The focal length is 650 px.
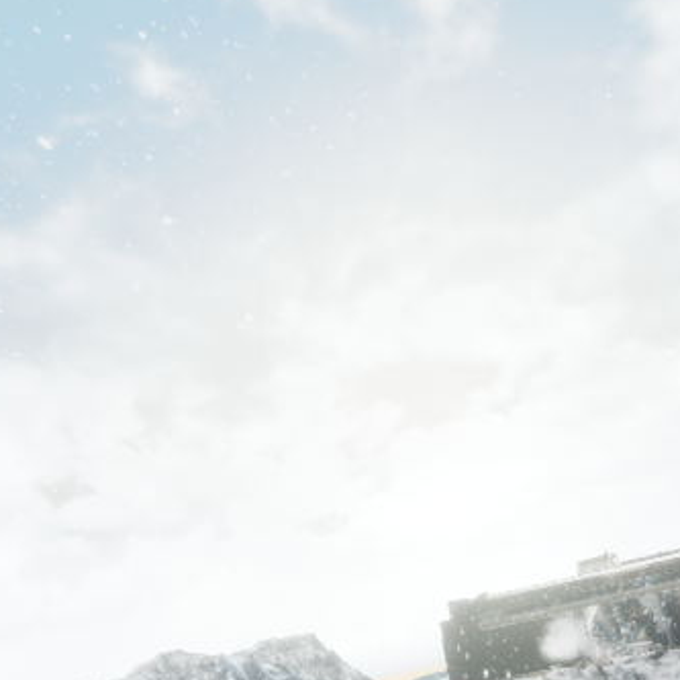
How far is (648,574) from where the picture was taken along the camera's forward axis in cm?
3309

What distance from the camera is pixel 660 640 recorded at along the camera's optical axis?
35.2 metres

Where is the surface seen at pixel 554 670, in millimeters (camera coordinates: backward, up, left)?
(-31388, -17766, -11392)

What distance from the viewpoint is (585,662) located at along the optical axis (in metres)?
31.0

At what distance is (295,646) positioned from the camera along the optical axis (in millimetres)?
34375

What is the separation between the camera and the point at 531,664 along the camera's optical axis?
33.0 m

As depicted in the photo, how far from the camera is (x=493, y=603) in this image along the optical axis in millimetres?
37660

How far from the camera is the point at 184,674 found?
1220 inches

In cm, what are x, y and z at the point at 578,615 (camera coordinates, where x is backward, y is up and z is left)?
(-3234, -1523, -1302)

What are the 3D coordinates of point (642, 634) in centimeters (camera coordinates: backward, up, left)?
(-3685, -1881, -1907)

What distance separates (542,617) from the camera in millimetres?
33543

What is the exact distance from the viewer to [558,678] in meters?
29.6
